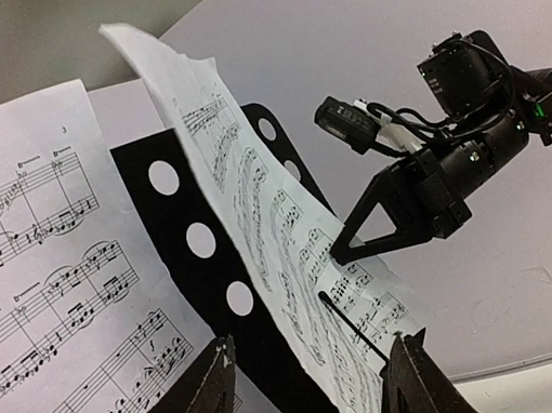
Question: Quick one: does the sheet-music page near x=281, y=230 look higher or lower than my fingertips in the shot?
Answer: higher

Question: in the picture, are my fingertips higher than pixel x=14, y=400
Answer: yes

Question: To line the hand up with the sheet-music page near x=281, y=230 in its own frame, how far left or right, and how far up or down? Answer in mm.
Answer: left by 24; down by 78

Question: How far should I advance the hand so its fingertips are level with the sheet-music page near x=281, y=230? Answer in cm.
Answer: 17.3

